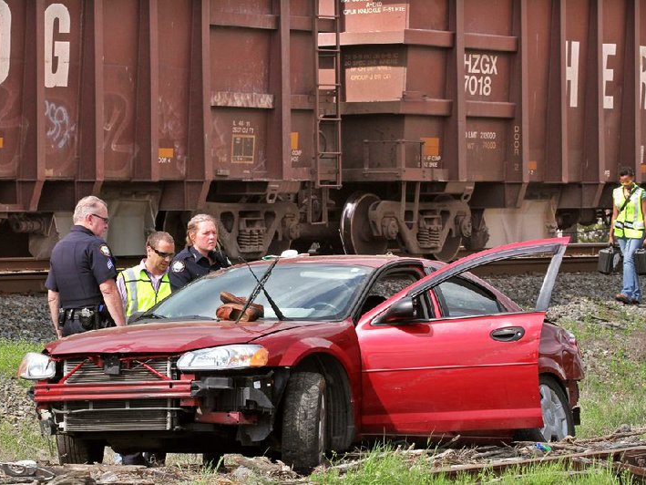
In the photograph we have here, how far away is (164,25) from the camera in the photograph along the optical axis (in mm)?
32381

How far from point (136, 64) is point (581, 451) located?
17542 millimetres

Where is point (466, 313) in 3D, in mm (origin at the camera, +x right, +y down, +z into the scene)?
(859, 422, 17091)

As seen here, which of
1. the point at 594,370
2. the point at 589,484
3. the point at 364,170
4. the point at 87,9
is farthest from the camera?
the point at 364,170

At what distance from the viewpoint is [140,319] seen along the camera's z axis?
652 inches

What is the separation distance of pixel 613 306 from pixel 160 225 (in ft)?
19.1

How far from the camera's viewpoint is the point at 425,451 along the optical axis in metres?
14.4

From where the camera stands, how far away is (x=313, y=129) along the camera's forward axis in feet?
116

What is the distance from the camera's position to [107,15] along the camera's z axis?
31.3m

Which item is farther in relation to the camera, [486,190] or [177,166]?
[486,190]

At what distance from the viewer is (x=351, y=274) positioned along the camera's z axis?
16.6 m

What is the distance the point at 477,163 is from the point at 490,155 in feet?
1.63

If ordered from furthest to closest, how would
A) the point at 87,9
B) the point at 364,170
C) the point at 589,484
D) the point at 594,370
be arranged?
the point at 364,170 → the point at 87,9 → the point at 594,370 → the point at 589,484

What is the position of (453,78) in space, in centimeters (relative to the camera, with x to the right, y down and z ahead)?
(172, -216, 3787)

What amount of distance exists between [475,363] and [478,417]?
0.30 m

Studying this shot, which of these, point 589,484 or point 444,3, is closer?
point 589,484

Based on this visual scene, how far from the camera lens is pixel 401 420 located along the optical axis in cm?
1547

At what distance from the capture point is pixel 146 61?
31804mm

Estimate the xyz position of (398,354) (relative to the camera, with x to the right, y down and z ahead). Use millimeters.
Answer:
(409, 604, 15483)

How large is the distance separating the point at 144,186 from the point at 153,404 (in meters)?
19.1

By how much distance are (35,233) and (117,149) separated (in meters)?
1.31

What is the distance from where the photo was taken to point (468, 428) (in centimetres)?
1576

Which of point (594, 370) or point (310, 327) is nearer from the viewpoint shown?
point (310, 327)
